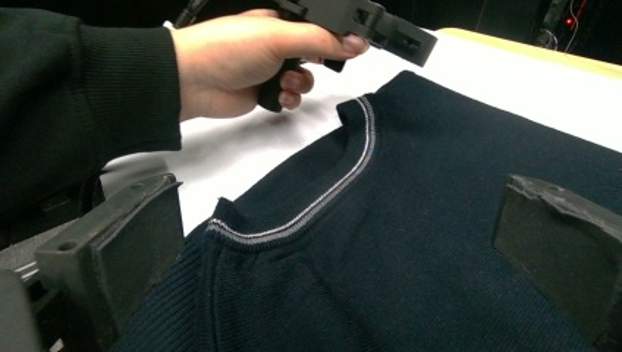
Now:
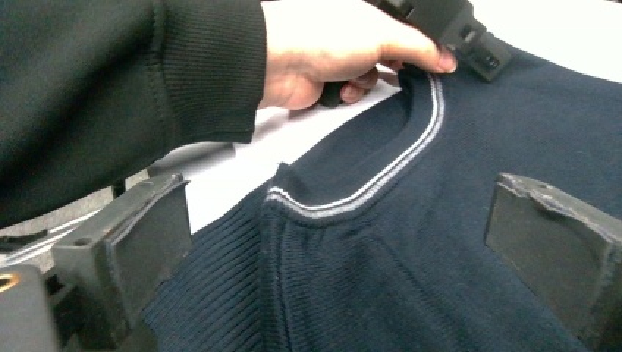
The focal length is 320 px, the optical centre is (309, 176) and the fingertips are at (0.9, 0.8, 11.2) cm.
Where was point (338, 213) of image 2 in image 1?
[271, 239]
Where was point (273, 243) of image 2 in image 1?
[209, 266]
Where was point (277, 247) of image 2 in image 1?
[212, 269]
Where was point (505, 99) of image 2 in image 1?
[426, 132]
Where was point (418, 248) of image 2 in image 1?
[341, 267]
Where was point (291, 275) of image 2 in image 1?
[222, 292]
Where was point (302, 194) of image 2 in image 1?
[240, 224]
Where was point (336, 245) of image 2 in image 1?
[266, 267]
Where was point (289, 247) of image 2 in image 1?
[223, 269]
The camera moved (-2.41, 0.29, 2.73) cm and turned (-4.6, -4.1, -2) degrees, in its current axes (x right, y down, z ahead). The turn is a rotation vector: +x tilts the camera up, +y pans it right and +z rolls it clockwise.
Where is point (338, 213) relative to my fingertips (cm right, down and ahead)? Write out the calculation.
Same point in image 1: (271, 239)
Lens distortion: small
Without the rotation = (271, 239) rotated by (4.6, 4.1, 2) degrees = (293, 211)
Disparity in x = 293 - 338 = -45 px
Pixels from centre = 293 - 309 = -16 px
Depth = (focal length * move right - pixels from centre * move ahead) / disparity = (320 * (-2.41) - (-16) * 2.73) / (-45) = (-771.2 - (-43.68)) / (-45) = -727.52 / (-45) = 16.2 cm
Right of the camera = (x - centre x) * depth / focal length = (338 - 309) * 16.2 / 320 = 1.5 cm
Down from the camera = (y - centre y) * depth / focal length = (213 - 176) * 16.2 / 320 = 1.9 cm
From the fingertips = (right, down, depth) - fingertips = (1.5, 1.9, 16.2) - (0.9, 0.8, 11.2) = (0.6, 1.1, 5.0) cm
Between the fingers? no
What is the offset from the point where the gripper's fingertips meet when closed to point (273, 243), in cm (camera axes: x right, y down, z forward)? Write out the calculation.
Same point in image 1: (209, 266)
Lens distortion: small
Without the rotation = (209, 266) rotated by (4.6, 4.1, 2) degrees = (233, 234)
Disparity in x = 233 - 273 = -40 px
Pixels from centre = 233 - 309 = -76 px
Depth = (focal length * move right - pixels from centre * move ahead) / disparity = (320 * (-2.41) - (-76) * 2.73) / (-40) = (-771.2 - (-207.48)) / (-40) = -563.72 / (-40) = 14.1 cm
Right of the camera = (x - centre x) * depth / focal length = (273 - 309) * 14.1 / 320 = -1.6 cm
Down from the camera = (y - centre y) * depth / focal length = (243 - 176) * 14.1 / 320 = 3.0 cm
From the fingertips = (right, down, depth) - fingertips = (-1.6, 3.0, 14.1) - (0.9, 0.8, 11.2) = (-2.5, 2.2, 2.9) cm
Between the fingers? no
